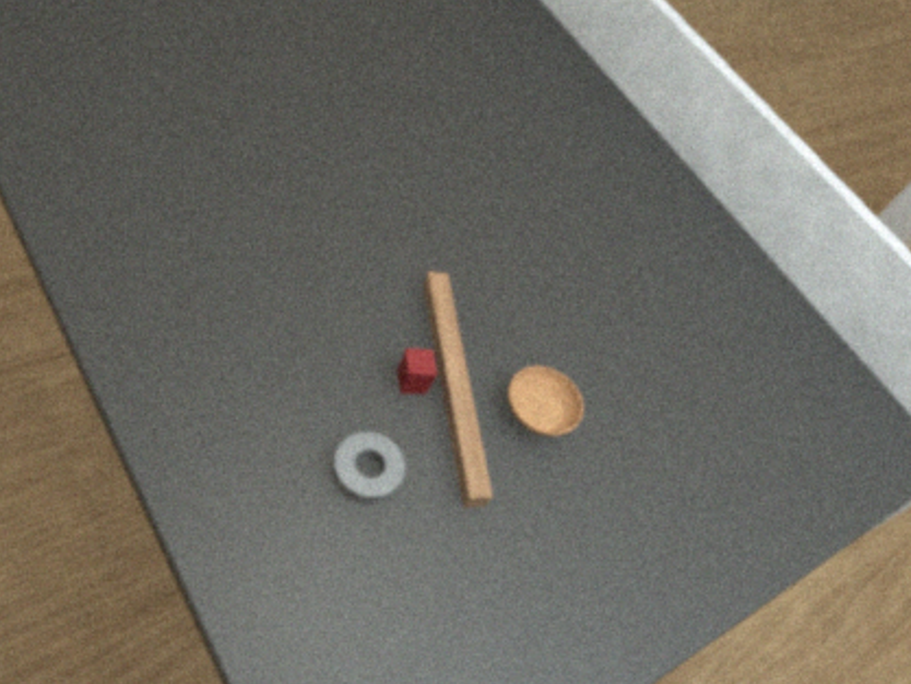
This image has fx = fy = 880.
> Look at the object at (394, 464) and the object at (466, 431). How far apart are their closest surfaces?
approximately 6.1 centimeters
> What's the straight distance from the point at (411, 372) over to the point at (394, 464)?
approximately 10.1 centimeters
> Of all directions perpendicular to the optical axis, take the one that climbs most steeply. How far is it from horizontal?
approximately 39°
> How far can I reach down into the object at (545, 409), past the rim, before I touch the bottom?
approximately 2.1 centimeters
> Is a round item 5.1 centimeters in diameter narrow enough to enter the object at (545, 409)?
yes
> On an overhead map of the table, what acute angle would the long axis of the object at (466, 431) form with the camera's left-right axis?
approximately 80°
